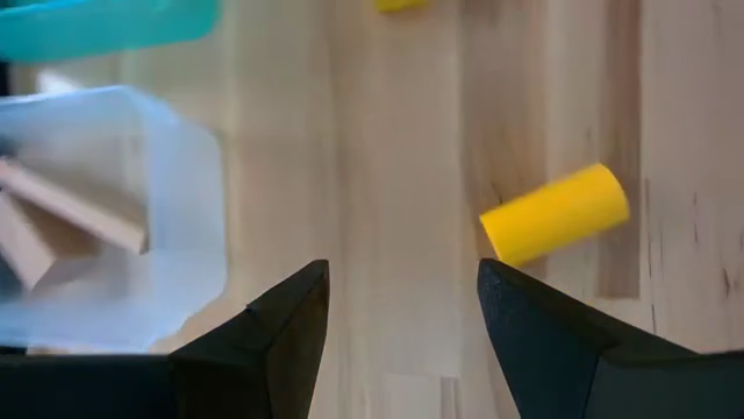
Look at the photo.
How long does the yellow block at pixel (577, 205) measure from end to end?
About 2.4 in, I think.
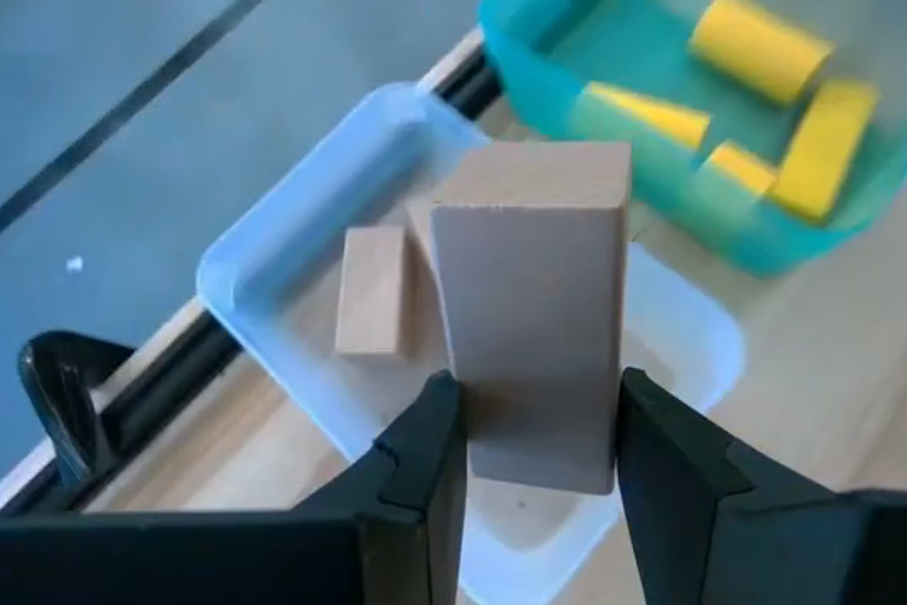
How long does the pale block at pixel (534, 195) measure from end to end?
About 2.5 in, I think.
